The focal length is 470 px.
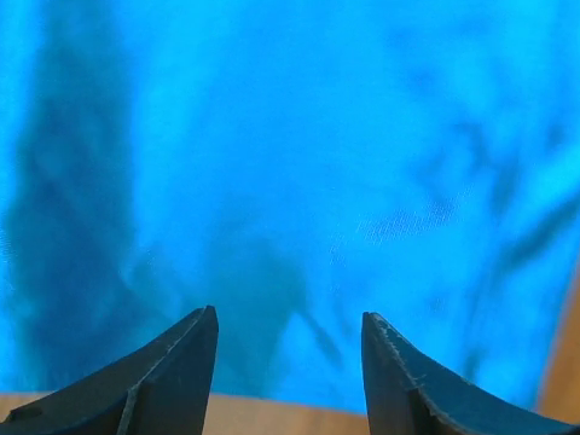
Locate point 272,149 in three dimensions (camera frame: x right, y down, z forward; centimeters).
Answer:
(-0.7, -2.7, 19.1)

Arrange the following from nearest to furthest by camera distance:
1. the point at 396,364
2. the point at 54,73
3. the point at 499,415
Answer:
the point at 499,415, the point at 396,364, the point at 54,73

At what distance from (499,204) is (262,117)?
0.362ft

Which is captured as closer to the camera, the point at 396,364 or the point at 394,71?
the point at 396,364

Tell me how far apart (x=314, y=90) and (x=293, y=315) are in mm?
93

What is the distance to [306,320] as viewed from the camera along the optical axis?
0.200m

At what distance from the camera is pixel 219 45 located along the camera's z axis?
7.20 inches

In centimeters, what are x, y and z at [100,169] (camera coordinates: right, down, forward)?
(-7.1, -1.8, 18.1)

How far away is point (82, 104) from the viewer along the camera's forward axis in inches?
6.94

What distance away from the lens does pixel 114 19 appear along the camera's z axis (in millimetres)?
175

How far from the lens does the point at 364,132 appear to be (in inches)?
7.63

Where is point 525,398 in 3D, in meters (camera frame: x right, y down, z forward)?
(0.115, 0.088, 0.219)

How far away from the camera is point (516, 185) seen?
0.206 m

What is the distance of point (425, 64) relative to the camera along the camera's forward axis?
0.635 feet

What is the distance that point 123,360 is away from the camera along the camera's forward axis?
0.099 metres

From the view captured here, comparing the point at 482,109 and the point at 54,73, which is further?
the point at 482,109

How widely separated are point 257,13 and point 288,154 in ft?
0.176

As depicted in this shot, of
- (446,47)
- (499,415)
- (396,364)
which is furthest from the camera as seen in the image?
(446,47)

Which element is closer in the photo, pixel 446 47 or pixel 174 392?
pixel 174 392

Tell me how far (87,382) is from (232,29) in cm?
14.0

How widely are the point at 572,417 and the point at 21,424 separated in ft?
0.838

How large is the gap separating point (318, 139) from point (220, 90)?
0.139ft

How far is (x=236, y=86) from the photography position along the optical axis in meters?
0.186
